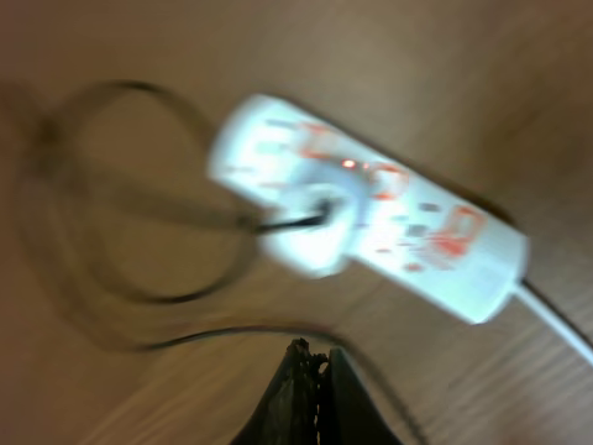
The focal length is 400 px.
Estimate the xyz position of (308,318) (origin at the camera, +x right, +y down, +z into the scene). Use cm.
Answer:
(1.0, 7.7, 32.3)

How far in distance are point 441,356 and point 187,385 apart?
0.760 ft

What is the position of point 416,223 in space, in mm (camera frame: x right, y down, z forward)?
(77, 0, 252)

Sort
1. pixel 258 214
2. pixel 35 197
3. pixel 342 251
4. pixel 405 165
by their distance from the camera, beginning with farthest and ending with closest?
pixel 35 197 > pixel 258 214 > pixel 405 165 > pixel 342 251

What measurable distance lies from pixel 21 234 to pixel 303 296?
281mm

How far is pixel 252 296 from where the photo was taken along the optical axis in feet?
1.096

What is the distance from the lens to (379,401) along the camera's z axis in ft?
1.053

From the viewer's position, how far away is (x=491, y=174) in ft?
0.838

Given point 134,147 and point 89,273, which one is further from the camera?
point 89,273

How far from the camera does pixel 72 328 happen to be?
0.407m

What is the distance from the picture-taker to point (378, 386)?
0.318 meters

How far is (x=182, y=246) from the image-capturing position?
1.129 ft

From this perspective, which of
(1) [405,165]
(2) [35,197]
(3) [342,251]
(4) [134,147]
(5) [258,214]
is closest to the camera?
(3) [342,251]

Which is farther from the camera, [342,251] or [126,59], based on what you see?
[126,59]

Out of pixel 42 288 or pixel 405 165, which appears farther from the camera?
pixel 42 288

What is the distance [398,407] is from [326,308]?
100 mm

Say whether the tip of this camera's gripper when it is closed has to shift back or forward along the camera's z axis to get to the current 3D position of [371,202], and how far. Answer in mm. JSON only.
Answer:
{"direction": "forward", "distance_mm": 151}

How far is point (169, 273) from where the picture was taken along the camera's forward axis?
1.164 ft

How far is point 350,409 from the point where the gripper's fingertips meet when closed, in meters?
0.031

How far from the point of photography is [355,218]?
0.230 meters

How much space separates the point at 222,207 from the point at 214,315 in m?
0.097

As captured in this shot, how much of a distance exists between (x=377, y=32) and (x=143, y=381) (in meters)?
0.367

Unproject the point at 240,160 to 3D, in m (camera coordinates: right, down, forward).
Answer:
(-0.038, -0.043, 0.280)

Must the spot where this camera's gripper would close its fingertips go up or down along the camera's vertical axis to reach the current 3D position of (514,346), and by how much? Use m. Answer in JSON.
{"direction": "down", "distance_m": 0.055}

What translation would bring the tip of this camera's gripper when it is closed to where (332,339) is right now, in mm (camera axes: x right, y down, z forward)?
(23, 59, 226)

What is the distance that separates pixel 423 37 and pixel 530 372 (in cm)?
24.5

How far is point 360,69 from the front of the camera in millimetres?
266
